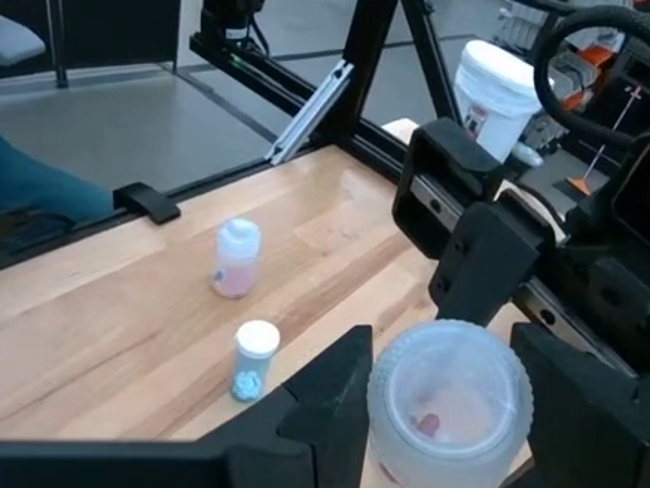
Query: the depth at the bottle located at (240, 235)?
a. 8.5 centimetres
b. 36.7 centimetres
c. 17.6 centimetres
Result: b
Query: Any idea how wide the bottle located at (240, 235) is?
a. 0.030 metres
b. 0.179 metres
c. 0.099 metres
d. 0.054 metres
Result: a
